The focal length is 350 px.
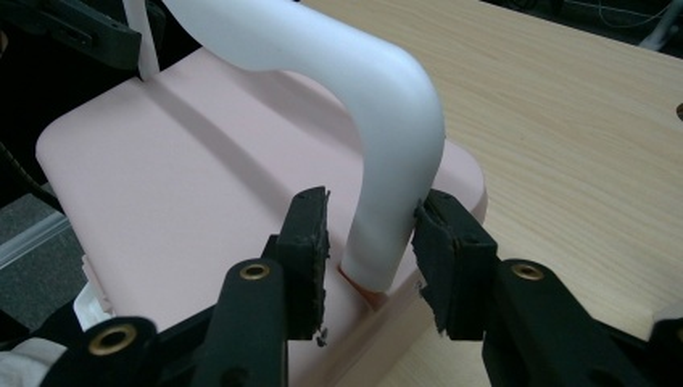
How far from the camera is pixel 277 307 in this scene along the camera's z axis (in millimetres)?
59

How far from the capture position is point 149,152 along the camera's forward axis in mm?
190

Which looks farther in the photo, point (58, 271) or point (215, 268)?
point (58, 271)

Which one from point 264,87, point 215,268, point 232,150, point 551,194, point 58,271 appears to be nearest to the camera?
point 215,268

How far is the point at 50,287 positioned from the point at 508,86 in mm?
1235

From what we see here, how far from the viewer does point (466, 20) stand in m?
0.491

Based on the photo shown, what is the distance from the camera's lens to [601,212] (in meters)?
0.293

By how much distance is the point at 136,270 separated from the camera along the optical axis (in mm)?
148

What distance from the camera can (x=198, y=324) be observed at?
63mm

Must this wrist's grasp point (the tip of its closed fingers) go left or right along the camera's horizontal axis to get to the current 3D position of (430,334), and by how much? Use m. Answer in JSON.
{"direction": "right", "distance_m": 0.057}

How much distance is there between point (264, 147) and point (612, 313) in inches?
10.43

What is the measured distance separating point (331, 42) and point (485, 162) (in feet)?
0.973

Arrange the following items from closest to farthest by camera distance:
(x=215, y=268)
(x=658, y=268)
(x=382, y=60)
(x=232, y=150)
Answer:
(x=382, y=60)
(x=215, y=268)
(x=232, y=150)
(x=658, y=268)

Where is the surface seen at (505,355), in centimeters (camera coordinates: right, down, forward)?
(3.3, 3.2, 7.0)

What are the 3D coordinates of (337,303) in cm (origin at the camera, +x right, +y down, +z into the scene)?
(-0.1, 4.0, 12.8)

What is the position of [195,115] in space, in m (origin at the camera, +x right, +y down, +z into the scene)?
(-0.085, -0.046, 0.205)

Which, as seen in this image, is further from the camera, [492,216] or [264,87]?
[492,216]

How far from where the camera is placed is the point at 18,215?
3.789ft

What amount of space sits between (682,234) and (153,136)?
38.8 centimetres

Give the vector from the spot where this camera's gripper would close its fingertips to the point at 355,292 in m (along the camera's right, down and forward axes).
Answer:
(-0.003, 0.029, 0.019)

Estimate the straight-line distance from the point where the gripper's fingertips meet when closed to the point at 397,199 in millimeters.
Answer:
23

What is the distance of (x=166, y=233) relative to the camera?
0.158 m

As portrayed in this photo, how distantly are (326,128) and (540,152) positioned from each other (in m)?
0.249

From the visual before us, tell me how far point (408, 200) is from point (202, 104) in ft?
0.545

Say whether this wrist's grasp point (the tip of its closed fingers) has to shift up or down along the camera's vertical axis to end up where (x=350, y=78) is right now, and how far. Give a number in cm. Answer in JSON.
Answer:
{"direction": "up", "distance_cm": 3.4}

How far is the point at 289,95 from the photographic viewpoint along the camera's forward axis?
0.209 m

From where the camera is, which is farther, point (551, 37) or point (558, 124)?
point (551, 37)
